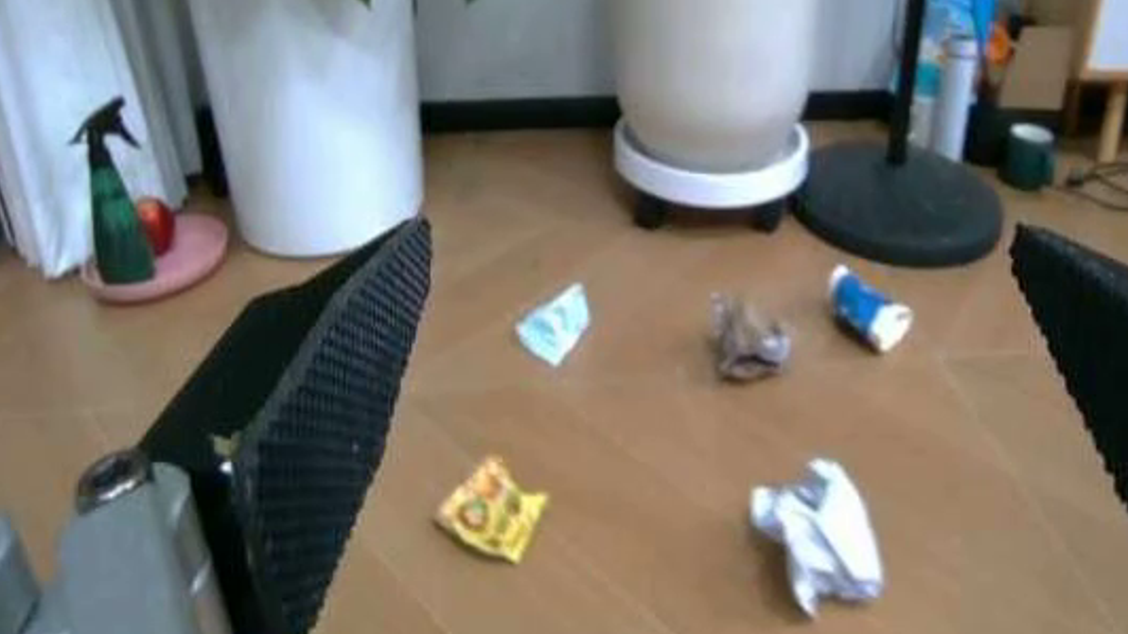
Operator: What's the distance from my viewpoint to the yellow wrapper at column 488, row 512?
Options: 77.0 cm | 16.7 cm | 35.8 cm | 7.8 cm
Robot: 77.0 cm
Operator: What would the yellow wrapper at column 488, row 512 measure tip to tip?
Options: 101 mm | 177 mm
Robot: 101 mm
